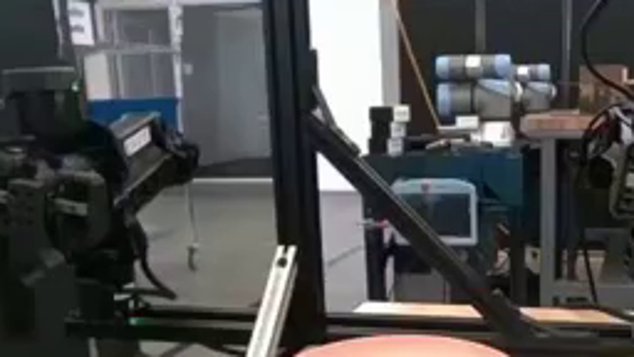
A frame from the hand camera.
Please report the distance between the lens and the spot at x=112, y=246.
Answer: 0.90 m
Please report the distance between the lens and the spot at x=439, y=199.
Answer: 2.74 m
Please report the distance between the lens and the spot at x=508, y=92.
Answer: 2.78 m
